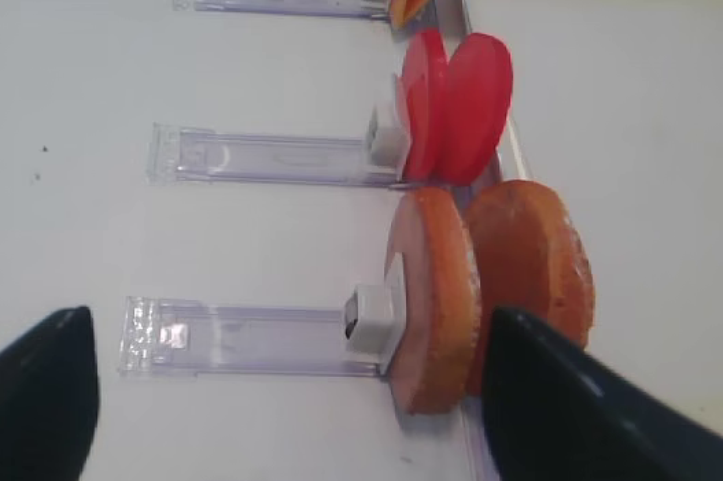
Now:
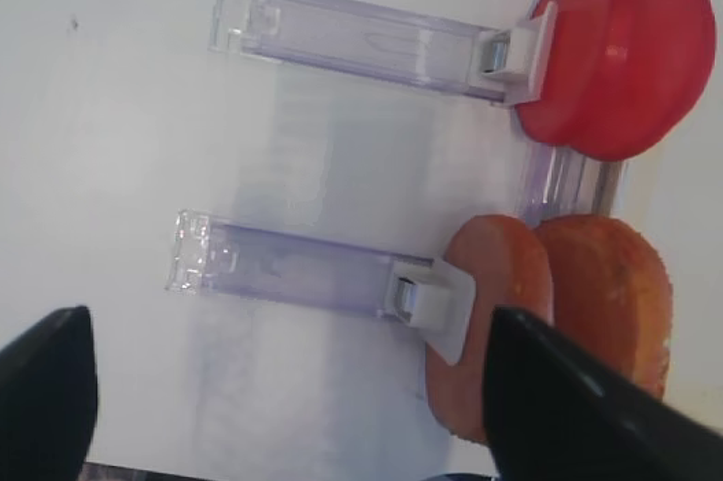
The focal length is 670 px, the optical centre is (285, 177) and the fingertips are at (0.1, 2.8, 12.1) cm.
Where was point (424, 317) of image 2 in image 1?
[370, 315]
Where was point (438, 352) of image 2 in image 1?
[395, 354]
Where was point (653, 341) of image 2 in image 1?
[556, 222]
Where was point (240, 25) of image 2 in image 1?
[174, 160]
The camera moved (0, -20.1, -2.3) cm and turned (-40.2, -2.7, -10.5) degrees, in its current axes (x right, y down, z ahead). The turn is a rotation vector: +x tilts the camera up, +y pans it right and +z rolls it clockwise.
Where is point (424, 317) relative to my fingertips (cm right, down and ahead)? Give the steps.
Match in image 1: (370, 315)
Lens distortion: small
Corrected for the turn = (370, 315) rotated by (40.2, 2.7, 10.5) degrees = (433, -166)
Parallax in y = -166 - 317 = -483 px
Pixels from centre = -166 - 177 = -343 px
Depth = (focal length * move down - pixels from centre * move ahead) / parallax = (670 * (-20.1) - (-343) * (-2.3)) / (-483) = (-13467 - 788.9) / (-483) = -14255.9 / (-483) = 29.5 cm
Right of the camera = (x - centre x) * depth / focal length = (424 - 285) * 29.5 / 670 = 6.1 cm
Down from the camera = (y - centre y) * depth / focal length = (317 - 177) * 29.5 / 670 = 6.2 cm
Offset = (right, down, depth) - fingertips = (6.1, 6.2, 29.5) - (0.1, 2.8, 12.1) = (6.0, 3.4, 17.4) cm
If I closed now, would that point be between the fingertips? no
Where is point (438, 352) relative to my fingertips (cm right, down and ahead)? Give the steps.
Match in image 1: (395, 354)
Lens distortion: small
Corrected for the turn = (395, 354) rotated by (40.2, 2.7, 10.5) degrees = (447, -116)
Parallax in y = -116 - 352 = -468 px
Pixels from centre = -116 - 177 = -293 px
Depth = (focal length * move down - pixels from centre * move ahead) / parallax = (670 * (-20.1) - (-293) * (-2.3)) / (-468) = (-13467 - 673.9) / (-468) = -14140.9 / (-468) = 30.2 cm
Right of the camera = (x - centre x) * depth / focal length = (438 - 285) * 30.2 / 670 = 6.9 cm
Down from the camera = (y - centre y) * depth / focal length = (352 - 177) * 30.2 / 670 = 7.9 cm
Offset = (right, down, depth) - fingertips = (6.9, 7.9, 30.2) - (0.1, 2.8, 12.1) = (6.8, 5.1, 18.1) cm
If I closed now, would that point be between the fingertips? no
